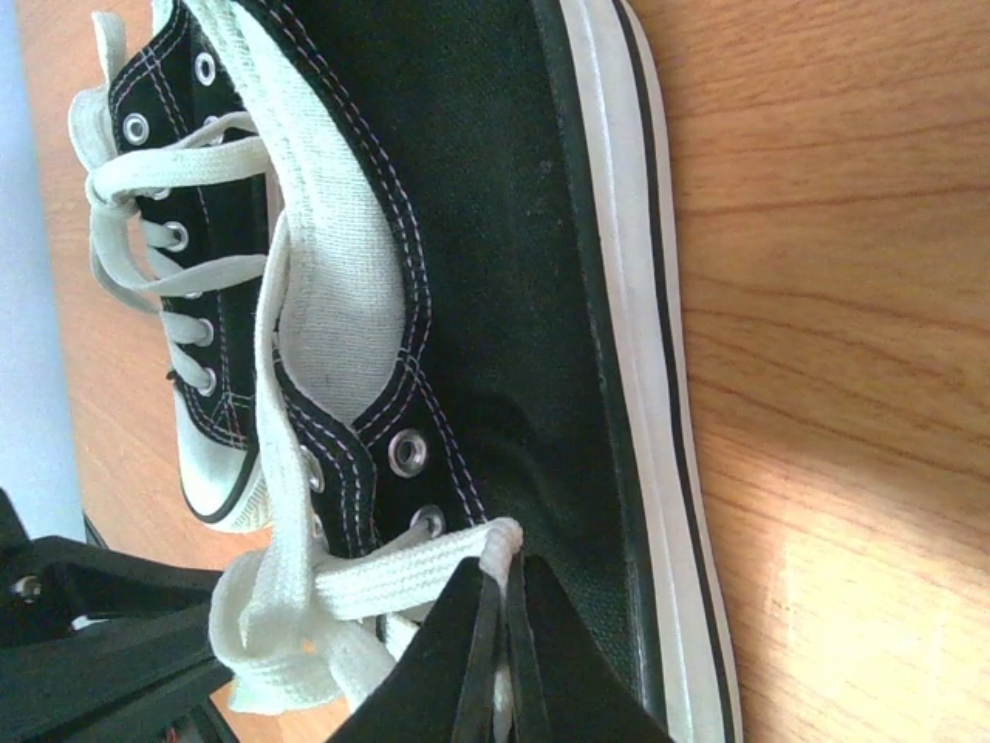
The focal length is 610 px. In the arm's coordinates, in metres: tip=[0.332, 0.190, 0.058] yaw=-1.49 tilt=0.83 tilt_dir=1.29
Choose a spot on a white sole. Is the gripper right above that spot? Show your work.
White sole: at (696, 646)
Spot straight below the gripper: (588, 542)
Offset right in the picture: about 0.015 m
Offset up in the picture: about -0.019 m
Picture right, in the arm's axes = (cos(yaw), sin(yaw)) = (cos(-1.49), sin(-1.49)) = (0.081, -0.997)
Picture up, in the arm's axes = (-sin(yaw), cos(yaw)) = (0.997, 0.081)
Move = offset right * picture right + offset up * picture up = 0.015 * (0.081, -0.997) + (-0.019) * (0.997, 0.081) = (-0.018, -0.016) m
Goal = tip + move = (0.332, 0.190) + (-0.018, -0.016) = (0.314, 0.174) m
Length of the move = sqrt((-0.018)^2 + (-0.016)^2) = 0.024 m
Lined up (within 0.02 m)? 0.024 >= 0.02, so no
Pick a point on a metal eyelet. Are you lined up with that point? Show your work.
Metal eyelet: at (407, 448)
Spot straight below the gripper: (588, 542)
Offset right in the picture: about -0.038 m
Offset up in the picture: about 0.012 m
Picture right, in the arm's axes = (cos(yaw), sin(yaw)) = (cos(-1.49), sin(-1.49)) = (0.081, -0.997)
Picture up, in the arm's axes = (-sin(yaw), cos(yaw)) = (0.997, 0.081)
Move = offset right * picture right + offset up * picture up = -0.038 * (0.081, -0.997) + 0.012 * (0.997, 0.081) = (0.009, 0.039) m
Goal = tip + move = (0.332, 0.190) + (0.009, 0.039) = (0.341, 0.229) m
Length of the move = sqrt(0.009^2 + 0.039^2) = 0.040 m
Lined up (within 0.02 m)? 0.040 >= 0.02, so no
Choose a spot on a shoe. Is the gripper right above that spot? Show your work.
Shoe: at (204, 231)
Spot straight below the gripper: (588, 542)
Offset right in the picture: about -0.155 m
Offset up in the picture: about 0.060 m
Picture right, in the arm's axes = (cos(yaw), sin(yaw)) = (cos(-1.49), sin(-1.49)) = (0.081, -0.997)
Picture up, in the arm's axes = (-sin(yaw), cos(yaw)) = (0.997, 0.081)
Move = offset right * picture right + offset up * picture up = -0.155 * (0.081, -0.997) + 0.060 * (0.997, 0.081) = (0.047, 0.159) m
Goal = tip + move = (0.332, 0.190) + (0.047, 0.159) = (0.379, 0.349) m
Length of the move = sqrt(0.047^2 + 0.159^2) = 0.166 m
Lined up (within 0.02 m)? 0.166 >= 0.02, so no
